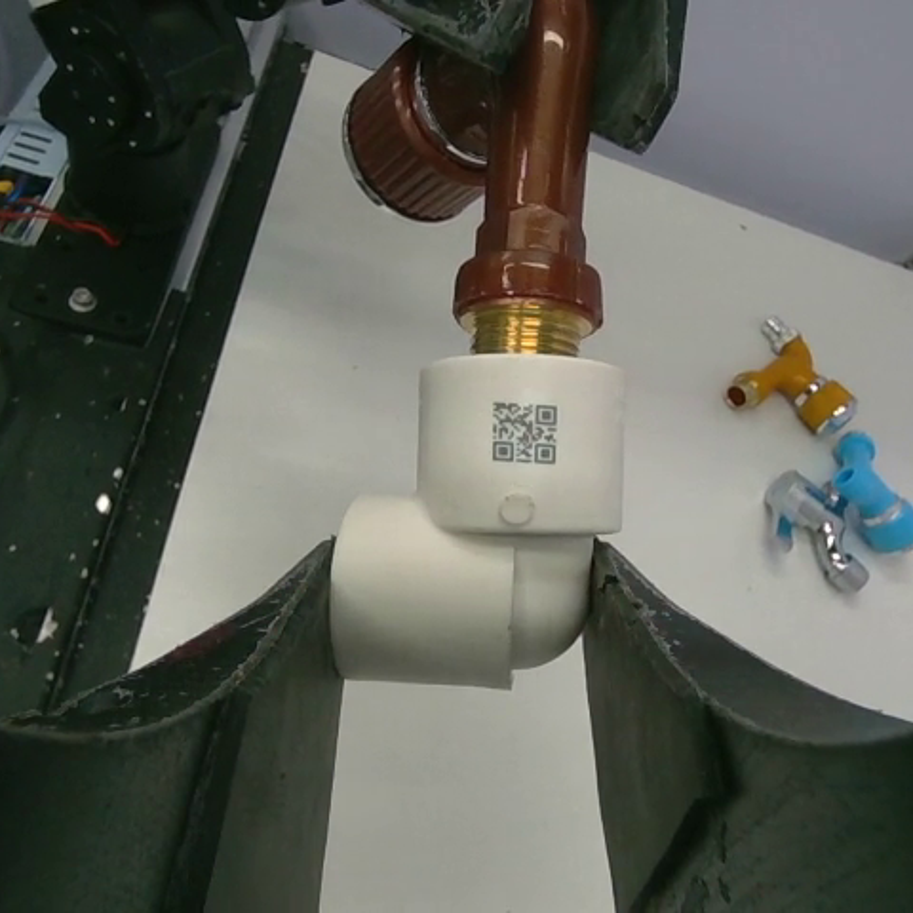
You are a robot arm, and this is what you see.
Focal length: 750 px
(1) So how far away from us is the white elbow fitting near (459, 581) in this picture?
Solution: The white elbow fitting near (459, 581) is at a depth of 4.9 in.
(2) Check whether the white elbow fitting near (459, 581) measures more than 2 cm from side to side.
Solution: Yes.
